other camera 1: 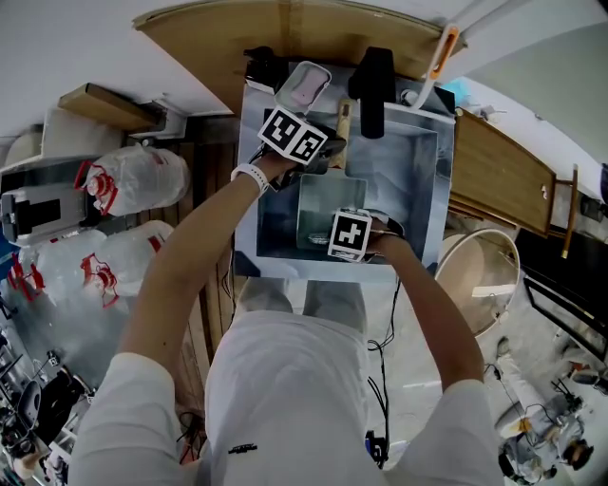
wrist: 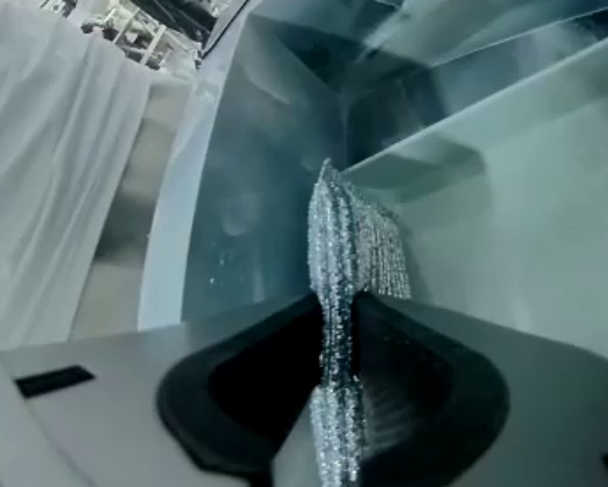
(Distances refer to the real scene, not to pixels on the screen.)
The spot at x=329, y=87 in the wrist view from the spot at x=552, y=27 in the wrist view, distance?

189 mm.

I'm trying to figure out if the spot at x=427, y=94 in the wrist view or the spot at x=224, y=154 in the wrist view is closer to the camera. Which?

The spot at x=224, y=154 in the wrist view.

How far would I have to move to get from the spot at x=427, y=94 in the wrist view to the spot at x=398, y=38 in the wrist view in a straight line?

48 mm.

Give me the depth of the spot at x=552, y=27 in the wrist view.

97 mm.

